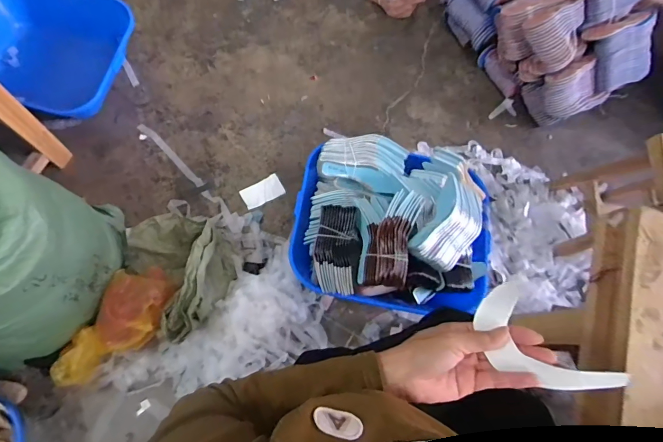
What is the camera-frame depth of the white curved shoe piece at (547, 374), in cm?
36.4
